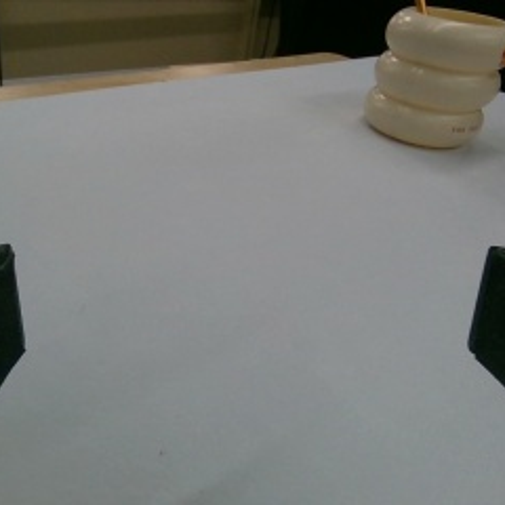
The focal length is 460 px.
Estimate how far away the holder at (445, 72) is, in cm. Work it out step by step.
Real size ≈ 9.9 cm
Edges: (379, 58), (496, 94)
Apparent size = sqrt((496 - 379)^2 + (94 - 58)^2) = 122 px
Depth = focal length * real size / apparent size = 460 * 9.9 / 122 = 37.3 cm
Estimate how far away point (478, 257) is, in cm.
27.0
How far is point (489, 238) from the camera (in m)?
0.289
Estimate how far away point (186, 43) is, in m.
1.783
